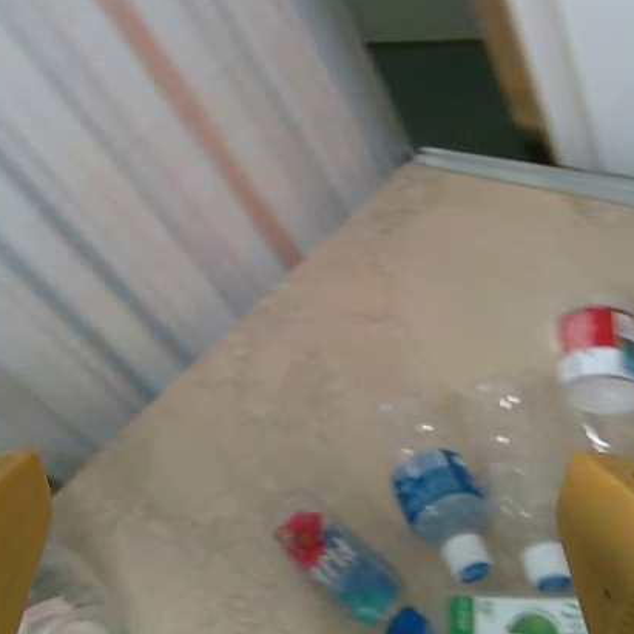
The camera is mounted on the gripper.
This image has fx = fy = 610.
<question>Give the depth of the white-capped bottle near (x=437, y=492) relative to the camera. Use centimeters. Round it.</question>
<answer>46 cm.</answer>
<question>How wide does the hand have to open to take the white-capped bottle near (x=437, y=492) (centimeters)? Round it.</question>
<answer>6 cm.</answer>
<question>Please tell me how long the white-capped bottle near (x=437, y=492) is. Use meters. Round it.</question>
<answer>0.16 m.</answer>
